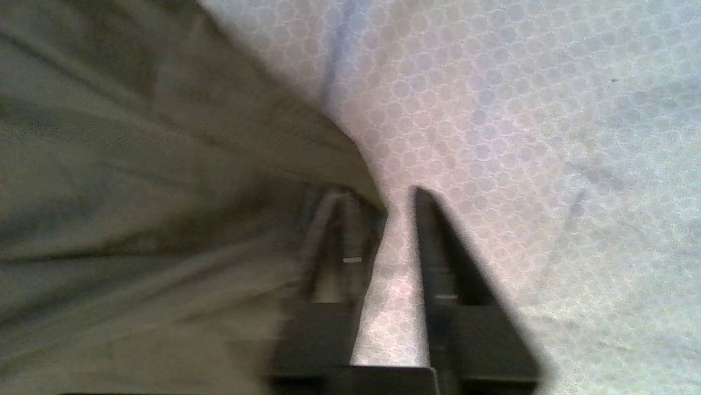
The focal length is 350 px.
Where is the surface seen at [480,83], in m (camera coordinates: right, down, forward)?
(0.057, -0.051, 0.153)

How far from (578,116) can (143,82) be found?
0.607ft

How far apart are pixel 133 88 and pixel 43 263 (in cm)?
8.8

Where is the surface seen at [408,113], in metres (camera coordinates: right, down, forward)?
(0.025, -0.038, 0.156)

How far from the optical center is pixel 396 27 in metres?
0.14

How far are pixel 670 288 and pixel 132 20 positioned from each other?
0.28 metres

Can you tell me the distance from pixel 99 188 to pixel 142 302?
0.05 metres

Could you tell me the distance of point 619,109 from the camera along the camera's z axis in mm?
155

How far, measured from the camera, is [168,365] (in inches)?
6.75

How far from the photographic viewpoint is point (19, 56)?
130mm

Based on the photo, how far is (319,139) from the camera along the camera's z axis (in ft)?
0.47

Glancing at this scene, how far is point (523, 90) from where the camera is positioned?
0.506 ft

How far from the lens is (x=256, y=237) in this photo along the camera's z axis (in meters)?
0.15

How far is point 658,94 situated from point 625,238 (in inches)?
2.76

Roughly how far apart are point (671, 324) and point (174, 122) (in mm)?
263

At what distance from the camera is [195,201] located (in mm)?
148

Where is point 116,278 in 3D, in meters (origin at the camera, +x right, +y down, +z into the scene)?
(-0.104, 0.035, 0.154)

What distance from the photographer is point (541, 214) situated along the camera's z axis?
0.17 metres
